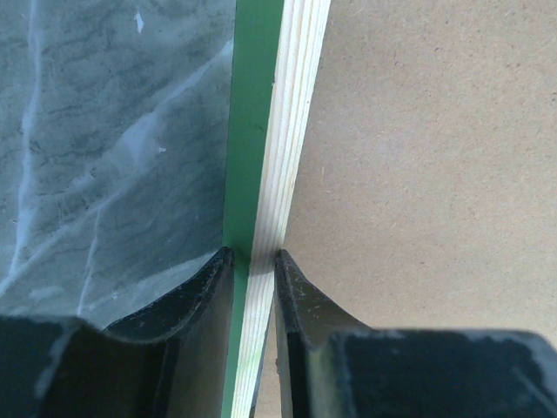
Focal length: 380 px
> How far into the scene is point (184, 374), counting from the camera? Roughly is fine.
Roughly 6 centimetres.
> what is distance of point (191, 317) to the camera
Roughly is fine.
Roughly 8 centimetres.
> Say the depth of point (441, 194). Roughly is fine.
Roughly 18 centimetres.
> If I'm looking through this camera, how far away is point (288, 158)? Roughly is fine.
Roughly 12 centimetres.
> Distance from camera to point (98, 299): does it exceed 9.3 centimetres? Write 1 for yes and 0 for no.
1
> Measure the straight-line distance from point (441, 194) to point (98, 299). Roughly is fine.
Roughly 16 centimetres.
